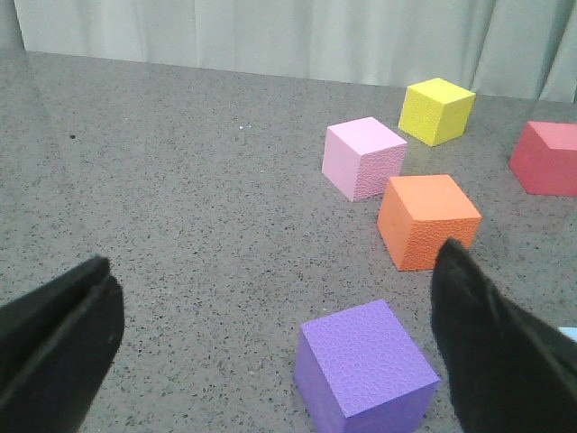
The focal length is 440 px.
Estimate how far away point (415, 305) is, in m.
0.362
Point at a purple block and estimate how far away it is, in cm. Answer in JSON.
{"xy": [363, 378], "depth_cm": 24.5}
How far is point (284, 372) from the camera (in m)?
0.309
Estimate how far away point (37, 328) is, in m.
0.069
